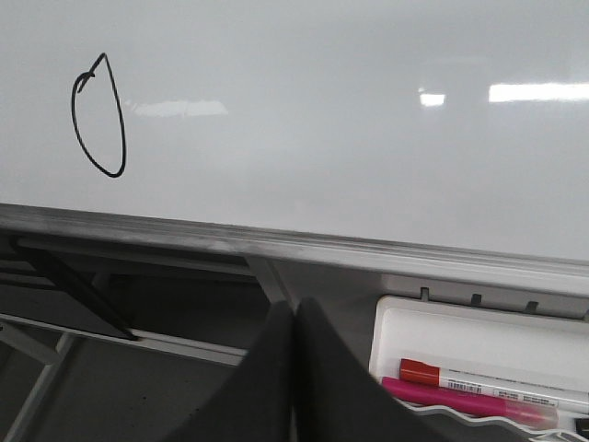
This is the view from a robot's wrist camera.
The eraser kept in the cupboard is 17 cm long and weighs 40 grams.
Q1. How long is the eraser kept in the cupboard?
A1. The eraser kept in the cupboard is 17 cm long.

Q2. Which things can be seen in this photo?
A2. Whiteboard, white tray, markers, dark gripper

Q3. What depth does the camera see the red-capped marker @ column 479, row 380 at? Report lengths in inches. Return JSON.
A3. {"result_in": 13.8}

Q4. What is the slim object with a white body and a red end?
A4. A marker

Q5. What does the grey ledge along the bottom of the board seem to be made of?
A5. Metal

